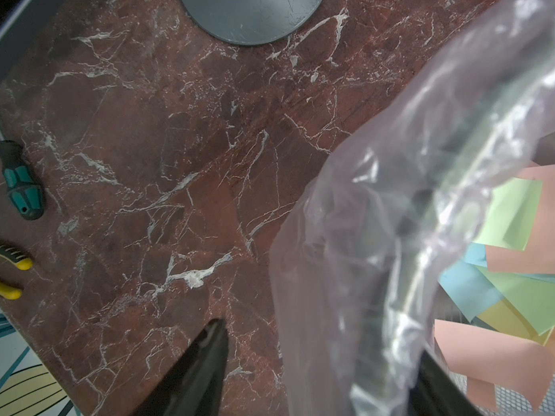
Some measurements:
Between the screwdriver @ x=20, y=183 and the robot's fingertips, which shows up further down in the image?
The robot's fingertips
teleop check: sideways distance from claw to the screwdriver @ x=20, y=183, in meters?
Left: 0.350 m
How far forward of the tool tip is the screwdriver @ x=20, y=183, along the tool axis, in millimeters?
230 mm
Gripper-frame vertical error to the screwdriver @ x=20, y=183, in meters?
Down: 0.068 m
